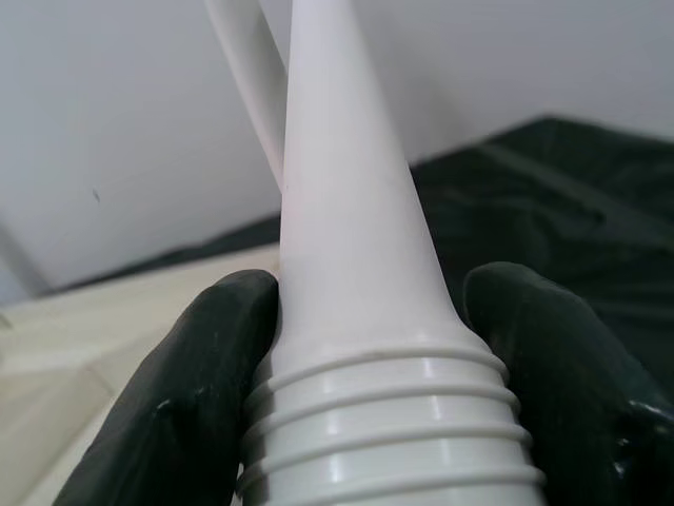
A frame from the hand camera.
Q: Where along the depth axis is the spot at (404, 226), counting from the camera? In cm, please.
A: The camera is 8.7 centimeters from the spot at (404, 226).
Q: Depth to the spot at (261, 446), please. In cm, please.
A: Close to 6.3 centimeters.
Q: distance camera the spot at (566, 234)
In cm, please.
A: It's 30.5 centimeters away.
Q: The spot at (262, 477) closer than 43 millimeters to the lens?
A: No.
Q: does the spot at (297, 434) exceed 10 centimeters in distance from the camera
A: No.
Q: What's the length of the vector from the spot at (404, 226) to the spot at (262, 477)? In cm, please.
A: Estimated: 5.2 centimeters.
